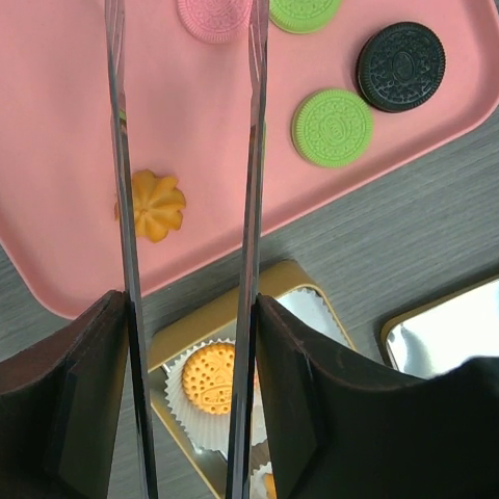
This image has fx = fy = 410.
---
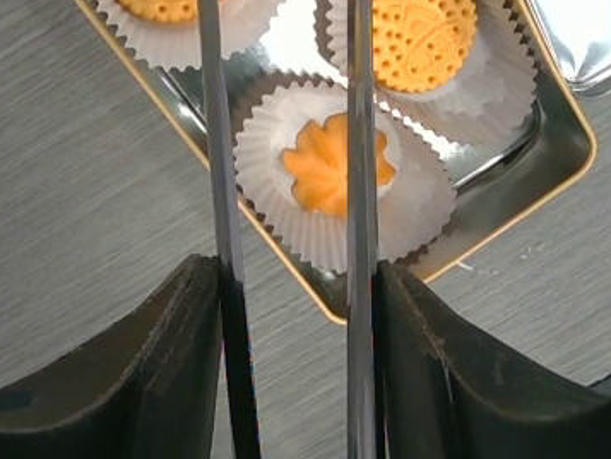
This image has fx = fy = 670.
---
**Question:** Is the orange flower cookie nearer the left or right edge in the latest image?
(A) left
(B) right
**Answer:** B

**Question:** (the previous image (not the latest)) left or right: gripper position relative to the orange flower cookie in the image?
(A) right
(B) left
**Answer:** A

